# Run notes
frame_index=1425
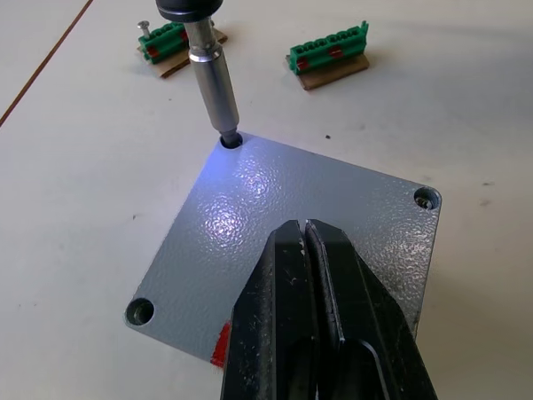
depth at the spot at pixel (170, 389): 14.3 centimetres.
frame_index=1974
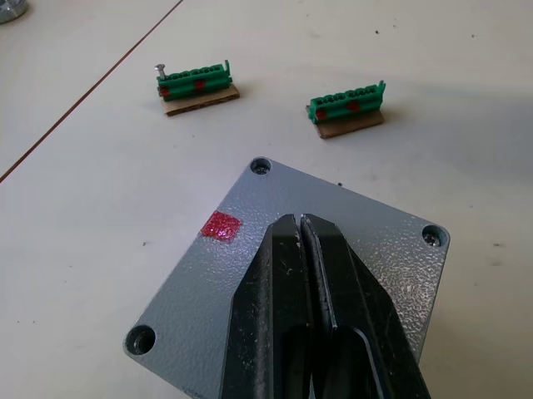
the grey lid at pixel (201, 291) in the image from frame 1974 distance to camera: 9.4 centimetres.
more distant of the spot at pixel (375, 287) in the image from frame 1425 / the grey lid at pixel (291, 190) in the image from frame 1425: The grey lid at pixel (291, 190) in the image from frame 1425.
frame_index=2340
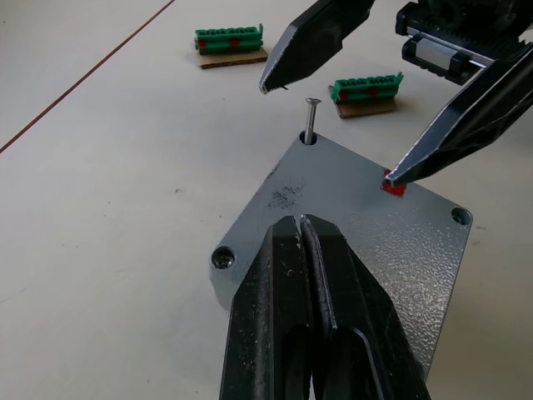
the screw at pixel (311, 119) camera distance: 13.5 centimetres.
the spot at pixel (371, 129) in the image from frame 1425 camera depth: 20.2 centimetres.
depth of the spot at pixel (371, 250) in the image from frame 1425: 10.3 centimetres.
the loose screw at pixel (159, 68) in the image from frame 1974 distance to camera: 20.2 centimetres.
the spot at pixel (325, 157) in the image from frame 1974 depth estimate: 19.3 centimetres.
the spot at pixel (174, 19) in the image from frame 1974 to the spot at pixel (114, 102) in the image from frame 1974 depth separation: 5.8 centimetres.
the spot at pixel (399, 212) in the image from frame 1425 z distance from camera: 10.9 centimetres.
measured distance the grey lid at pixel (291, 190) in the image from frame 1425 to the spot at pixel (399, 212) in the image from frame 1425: 3.5 centimetres.
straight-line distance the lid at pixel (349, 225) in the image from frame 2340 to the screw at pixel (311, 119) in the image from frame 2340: 4.7 centimetres.
